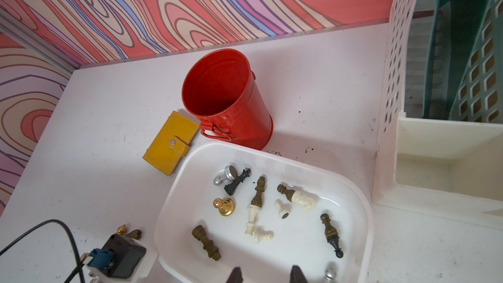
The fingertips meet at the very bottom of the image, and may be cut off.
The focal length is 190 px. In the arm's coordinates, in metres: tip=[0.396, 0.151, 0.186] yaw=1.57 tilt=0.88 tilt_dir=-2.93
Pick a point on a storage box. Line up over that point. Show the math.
Storage box: at (299, 247)
Going straight down, the gripper lands at: (301, 260)
Error right in the picture ≈ -0.003 m
Error up in the picture ≈ 0.015 m
Picture right, in the arm's axes = (cos(yaw), sin(yaw)) = (cos(1.57), sin(1.57)) = (0.001, 1.000)
Picture up, in the arm's axes = (-sin(yaw), cos(yaw)) = (-1.000, 0.001)
Move = error right · picture right + error up · picture up = -0.003 · (0.001, 1.000) + 0.015 · (-1.000, 0.001) = (-0.015, -0.003) m
Target = tip + move = (0.396, 0.151) + (-0.015, -0.003) = (0.381, 0.148) m
Length of the move = √((-0.015)² + (-0.003)²) = 0.015 m
Lined up already (within 0.02 m)? 0.015 < 0.02, so yes
